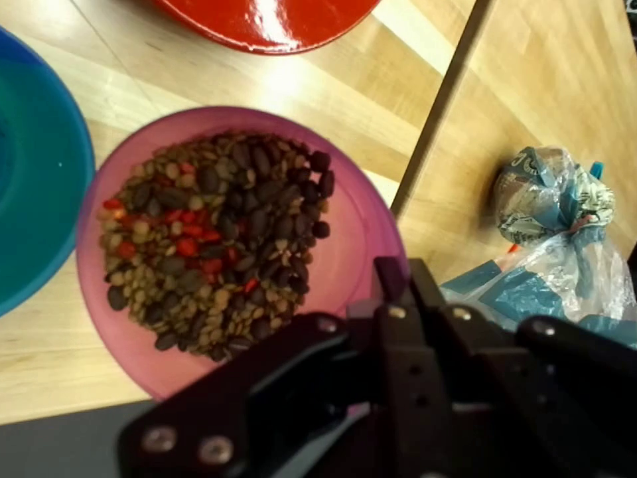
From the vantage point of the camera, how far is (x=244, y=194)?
0.179 metres

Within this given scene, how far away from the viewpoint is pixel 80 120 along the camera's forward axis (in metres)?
0.181

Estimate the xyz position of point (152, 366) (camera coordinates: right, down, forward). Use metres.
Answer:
(-0.059, 0.046, 0.174)

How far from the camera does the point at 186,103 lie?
0.267 m

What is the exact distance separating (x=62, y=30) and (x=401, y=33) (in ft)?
0.813

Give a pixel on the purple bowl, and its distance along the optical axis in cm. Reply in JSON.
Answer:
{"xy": [361, 222], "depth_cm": 18.5}

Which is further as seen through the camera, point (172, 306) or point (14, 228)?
point (14, 228)

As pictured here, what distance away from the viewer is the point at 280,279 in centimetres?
18.6

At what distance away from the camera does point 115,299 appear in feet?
0.567

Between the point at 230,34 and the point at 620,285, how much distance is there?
0.470 metres

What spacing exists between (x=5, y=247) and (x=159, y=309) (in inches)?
3.05

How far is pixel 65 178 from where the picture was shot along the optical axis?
195mm

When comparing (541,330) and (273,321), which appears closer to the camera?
(541,330)

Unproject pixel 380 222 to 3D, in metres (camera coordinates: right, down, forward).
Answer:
(0.023, -0.006, 0.179)

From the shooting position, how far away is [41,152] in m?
0.197

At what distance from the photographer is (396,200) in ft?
1.569

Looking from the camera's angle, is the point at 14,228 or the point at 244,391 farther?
the point at 14,228

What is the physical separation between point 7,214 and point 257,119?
119 mm
